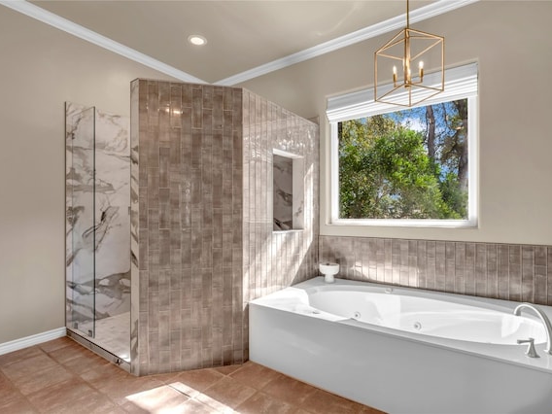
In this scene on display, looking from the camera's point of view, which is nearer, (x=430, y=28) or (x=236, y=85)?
(x=430, y=28)

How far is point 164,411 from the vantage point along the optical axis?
166 cm

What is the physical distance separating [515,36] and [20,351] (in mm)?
4398

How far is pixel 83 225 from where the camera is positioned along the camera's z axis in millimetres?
2762

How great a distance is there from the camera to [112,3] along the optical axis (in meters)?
2.41

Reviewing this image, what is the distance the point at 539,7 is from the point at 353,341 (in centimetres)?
259

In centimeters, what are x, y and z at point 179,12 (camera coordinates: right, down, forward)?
(-80, -162, 250)

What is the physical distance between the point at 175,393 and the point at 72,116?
2420mm

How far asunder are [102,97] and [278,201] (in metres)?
1.97

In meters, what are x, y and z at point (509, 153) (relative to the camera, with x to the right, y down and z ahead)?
(1.69, -0.39, 2.10)

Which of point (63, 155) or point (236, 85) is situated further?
point (236, 85)

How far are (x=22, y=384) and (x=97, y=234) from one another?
4.21 feet

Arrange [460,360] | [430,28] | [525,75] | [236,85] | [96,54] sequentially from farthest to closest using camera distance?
[236,85]
[96,54]
[430,28]
[525,75]
[460,360]

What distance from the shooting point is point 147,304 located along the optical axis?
2006mm

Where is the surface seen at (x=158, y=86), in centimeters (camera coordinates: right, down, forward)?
(-79, -82, 203)

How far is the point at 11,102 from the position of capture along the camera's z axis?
2352mm

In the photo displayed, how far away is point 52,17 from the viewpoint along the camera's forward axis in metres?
2.55

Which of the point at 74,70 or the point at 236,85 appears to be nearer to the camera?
the point at 74,70

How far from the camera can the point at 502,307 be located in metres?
1.98

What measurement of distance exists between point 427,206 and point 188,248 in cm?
199

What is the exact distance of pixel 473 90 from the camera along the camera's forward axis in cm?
224

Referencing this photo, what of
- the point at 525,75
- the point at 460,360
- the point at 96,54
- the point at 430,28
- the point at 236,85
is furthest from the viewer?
the point at 236,85

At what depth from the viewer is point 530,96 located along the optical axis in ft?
6.68
